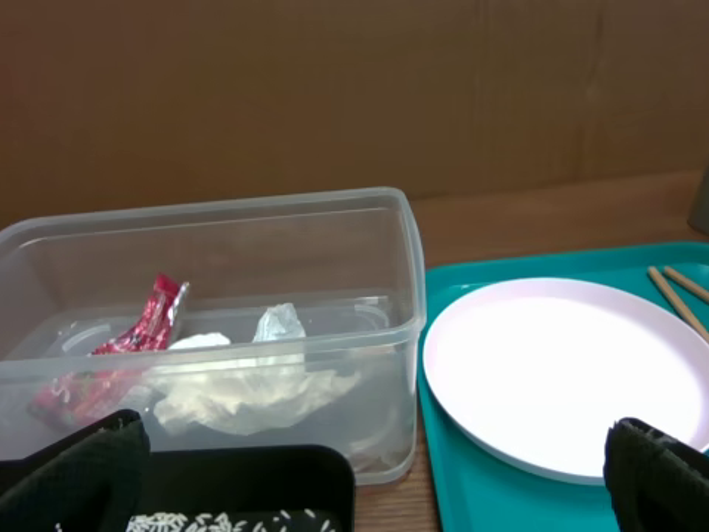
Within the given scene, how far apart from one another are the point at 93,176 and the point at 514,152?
0.528 m

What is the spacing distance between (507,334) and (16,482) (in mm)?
334

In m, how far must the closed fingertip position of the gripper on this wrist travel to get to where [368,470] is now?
0.193

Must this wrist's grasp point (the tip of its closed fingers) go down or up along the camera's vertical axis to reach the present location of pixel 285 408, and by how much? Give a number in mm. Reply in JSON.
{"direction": "down", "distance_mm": 40}

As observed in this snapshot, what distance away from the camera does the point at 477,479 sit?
0.872ft

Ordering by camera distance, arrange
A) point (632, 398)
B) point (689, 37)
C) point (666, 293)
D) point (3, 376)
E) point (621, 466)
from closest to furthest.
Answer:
point (621, 466) → point (3, 376) → point (632, 398) → point (666, 293) → point (689, 37)

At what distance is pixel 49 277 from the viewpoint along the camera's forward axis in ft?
1.343

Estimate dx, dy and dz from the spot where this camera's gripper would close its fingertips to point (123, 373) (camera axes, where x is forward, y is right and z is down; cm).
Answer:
(13.8, -11.4, 1.7)

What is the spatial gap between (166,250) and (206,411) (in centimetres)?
19.2

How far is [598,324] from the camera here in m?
0.353

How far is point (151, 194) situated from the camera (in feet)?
2.045

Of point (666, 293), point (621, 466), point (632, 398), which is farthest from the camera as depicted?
point (666, 293)

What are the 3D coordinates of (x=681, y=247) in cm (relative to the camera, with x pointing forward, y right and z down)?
(42.0, 29.9, -1.7)

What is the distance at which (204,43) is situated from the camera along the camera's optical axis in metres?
0.531

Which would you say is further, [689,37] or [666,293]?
[689,37]

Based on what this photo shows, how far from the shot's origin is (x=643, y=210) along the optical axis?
529mm

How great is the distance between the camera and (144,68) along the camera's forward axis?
54.6 centimetres

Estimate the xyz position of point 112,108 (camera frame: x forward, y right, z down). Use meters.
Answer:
(0.569, -0.280, -0.183)

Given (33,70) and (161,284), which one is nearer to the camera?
(161,284)

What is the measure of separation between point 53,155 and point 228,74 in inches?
9.65

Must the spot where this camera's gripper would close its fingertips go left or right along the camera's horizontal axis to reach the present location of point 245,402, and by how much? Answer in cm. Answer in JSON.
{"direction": "left", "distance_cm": 5.9}

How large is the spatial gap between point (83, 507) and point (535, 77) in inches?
23.45

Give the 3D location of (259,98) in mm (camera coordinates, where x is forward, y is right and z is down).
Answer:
(559, -109, -193)

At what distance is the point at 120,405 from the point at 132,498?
0.567ft

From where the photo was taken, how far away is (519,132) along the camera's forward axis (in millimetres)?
581

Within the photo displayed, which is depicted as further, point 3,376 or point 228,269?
point 228,269

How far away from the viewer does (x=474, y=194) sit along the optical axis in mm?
614
